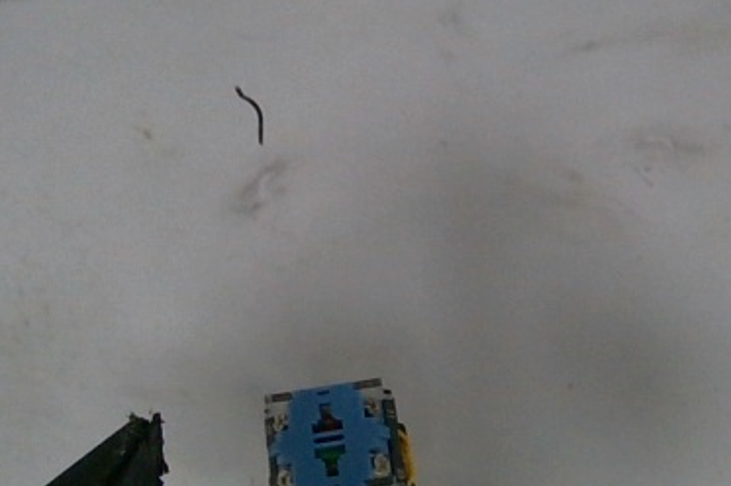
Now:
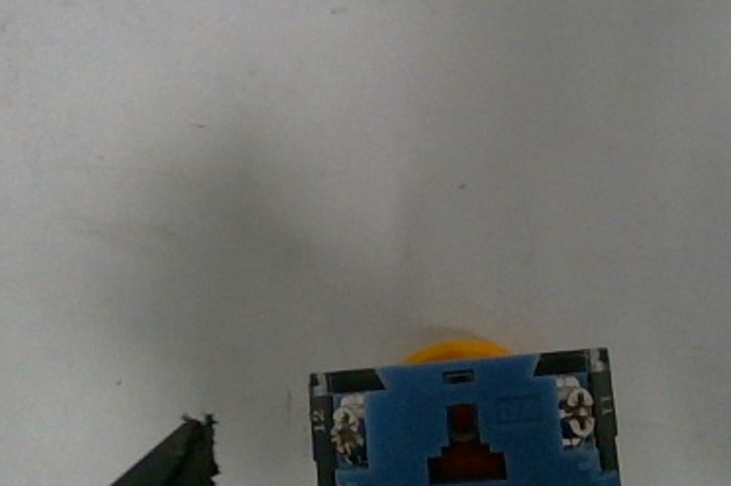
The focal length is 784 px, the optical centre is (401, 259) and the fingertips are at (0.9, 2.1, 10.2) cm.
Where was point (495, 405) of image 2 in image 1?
[338, 402]
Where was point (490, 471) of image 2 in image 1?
[336, 427]
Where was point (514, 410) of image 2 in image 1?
[345, 403]
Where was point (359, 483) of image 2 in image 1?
[284, 437]
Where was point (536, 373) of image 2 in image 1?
[353, 388]
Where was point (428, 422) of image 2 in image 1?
[311, 410]
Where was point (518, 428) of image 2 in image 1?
[347, 410]
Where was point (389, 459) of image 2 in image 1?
[296, 426]
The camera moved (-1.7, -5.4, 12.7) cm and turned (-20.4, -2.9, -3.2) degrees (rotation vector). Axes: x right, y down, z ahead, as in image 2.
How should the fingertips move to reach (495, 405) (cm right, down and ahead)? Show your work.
In image 1: (338, 402)
Lens distortion: small
Corrected for the turn = (338, 402) rotated by (20.4, 2.9, 3.2) degrees = (378, 117)
Parallax in y = 117 − 405 = -288 px
Pixels from centre = 117 − 259 = -142 px
Depth = (focal length × move down − pixels from centre × move ahead) / parallax = (784 × (-5.4) − (-142) × 12.7) / (-288) = (-4233.6 − (-1803.4)) / (-288) = -2430.2 / (-288) = 8.4 cm
Right of the camera = (x − centre x) × depth / focal length = (495 − 401) × 8.4 / 784 = 1.0 cm
Down from the camera = (y − centre y) × depth / focal length = (405 − 259) × 8.4 / 784 = 1.6 cm
Offset = (right, down, depth) − fingertips = (1.0, 1.6, 8.4) − (0.9, 2.1, 10.2) = (0.1, -0.5, -1.8) cm
Would the fingertips close on that exact spot? maybe
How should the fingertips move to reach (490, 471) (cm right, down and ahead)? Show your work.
In image 1: (336, 427)
Lens distortion: small
Corrected for the turn = (336, 427) rotated by (20.4, 2.9, 3.2) degrees = (375, 142)
Parallax in y = 142 − 471 = -329 px
Pixels from centre = 142 − 259 = -117 px
Depth = (focal length × move down − pixels from centre × move ahead) / parallax = (784 × (-5.4) − (-117) × 12.7) / (-329) = (-4233.6 − (-1485.9)) / (-329) = -2747.7 / (-329) = 8.4 cm
Right of the camera = (x − centre x) × depth / focal length = (490 − 401) × 8.4 / 784 = 1.0 cm
Down from the camera = (y − centre y) × depth / focal length = (471 − 259) × 8.4 / 784 = 2.3 cm
Offset = (right, down, depth) − fingertips = (1.0, 2.3, 8.4) − (0.9, 2.1, 10.2) = (0.1, 0.2, -1.8) cm
Would the fingertips close on that exact spot? yes
